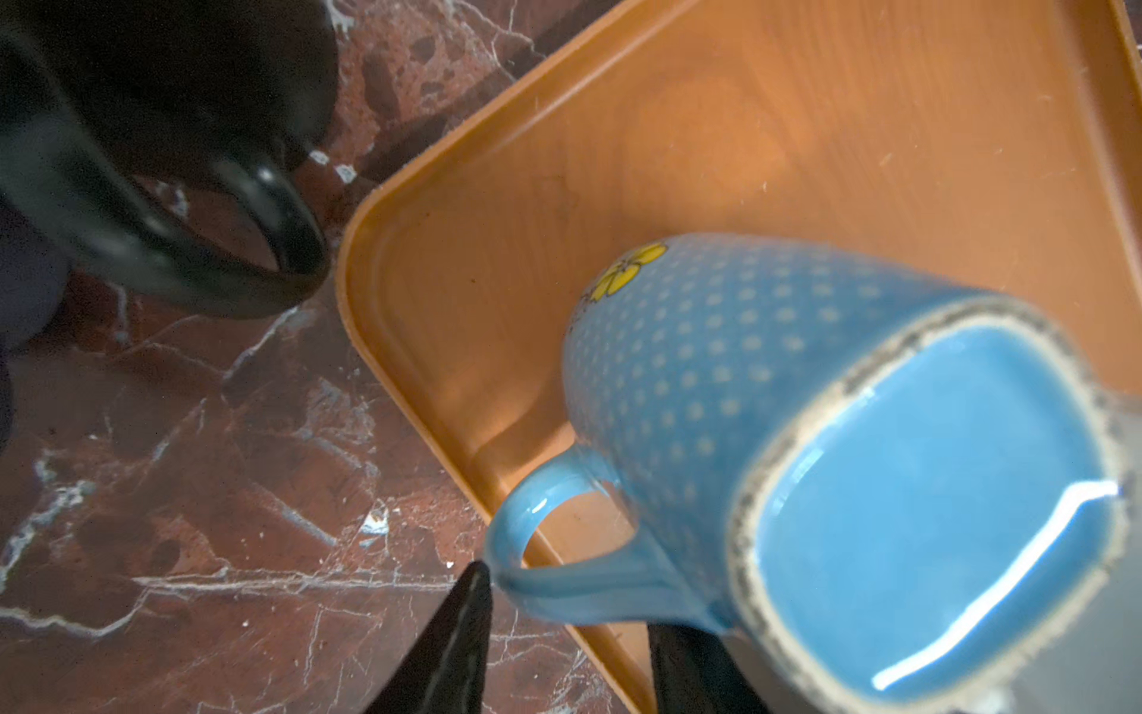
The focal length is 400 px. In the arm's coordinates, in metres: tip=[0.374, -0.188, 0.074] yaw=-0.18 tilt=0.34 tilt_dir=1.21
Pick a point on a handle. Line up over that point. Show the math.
Handle: pixel (656, 593)
Where the gripper would land: (554, 471)
Gap right in the picture ≈ 0.013 m
Gap up in the picture ≈ 0.021 m (measured parallel to the ground, though from here the point appears below the landing spot)
Picture right, in the arm's axes = (cos(yaw), sin(yaw)) = (cos(-0.18), sin(-0.18)) = (0.984, -0.179)
Picture up, in the arm's axes = (-sin(yaw), cos(yaw)) = (0.179, 0.984)
Move = gap right * picture right + gap up * picture up = 0.013 * (0.984, -0.179) + 0.021 * (0.179, 0.984) = (0.017, 0.018) m
Target = tip + move = (0.374, -0.188) + (0.017, 0.018) = (0.391, -0.170) m
Distance to move = sqrt(0.017^2 + 0.018^2) = 0.025 m
Lined up before moving (within 0.02 m)? 0.025 >= 0.02, so no
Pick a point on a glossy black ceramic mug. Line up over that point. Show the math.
Glossy black ceramic mug: pixel (188, 90)
Where the gripper would land: (554, 471)
Gap right in the picture ≈ -0.082 m
Gap up in the picture ≈ 0.106 m
Picture right, in the arm's axes = (cos(yaw), sin(yaw)) = (cos(-0.18), sin(-0.18)) = (0.984, -0.179)
Picture up, in the arm's axes = (-sin(yaw), cos(yaw)) = (0.179, 0.984)
Move = gap right * picture right + gap up * picture up = -0.082 * (0.984, -0.179) + 0.106 * (0.179, 0.984) = (-0.062, 0.119) m
Target = tip + move = (0.374, -0.188) + (-0.062, 0.119) = (0.312, -0.069) m
Distance to move = sqrt((-0.062)^2 + 0.119^2) = 0.134 m
Lined up before moving (within 0.02 m)? 0.134 >= 0.02, so no
